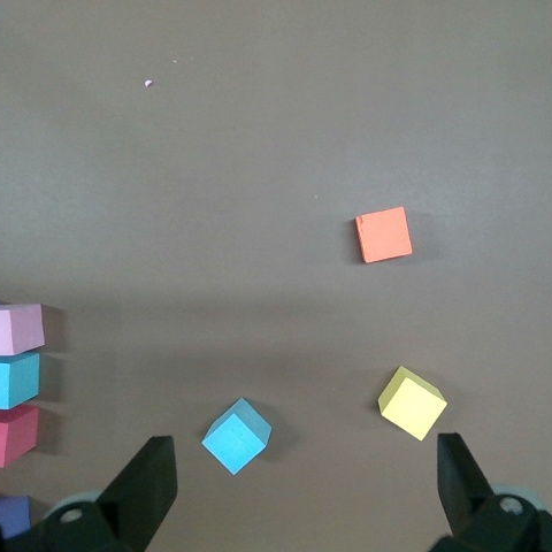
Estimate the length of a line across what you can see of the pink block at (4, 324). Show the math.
Real size ≈ 6.5 cm
Edge pixels: (4, 305), (6, 355)
Apparent size = sqrt((6 - 4)^2 + (355 - 305)^2) = 50 px
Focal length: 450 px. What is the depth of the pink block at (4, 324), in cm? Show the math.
Distance = focal length * real size / apparent size = 450 * 6.5 / 50 = 58.5 cm
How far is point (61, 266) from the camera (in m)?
0.62
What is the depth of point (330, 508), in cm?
64.0
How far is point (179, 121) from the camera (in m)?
0.60
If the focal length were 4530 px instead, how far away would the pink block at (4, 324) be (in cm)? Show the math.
Distance = focal length * real size / apparent size = 4530 * 6.5 / 50 = 588.9 cm
